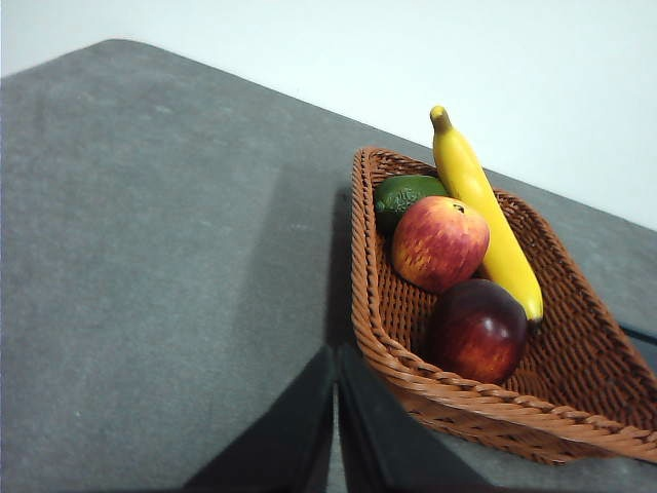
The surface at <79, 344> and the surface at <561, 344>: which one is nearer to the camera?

surface at <79, 344>

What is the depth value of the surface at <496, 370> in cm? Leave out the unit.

26.2

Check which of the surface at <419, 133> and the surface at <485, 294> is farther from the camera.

surface at <419, 133>

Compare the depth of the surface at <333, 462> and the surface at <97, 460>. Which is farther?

surface at <333, 462>

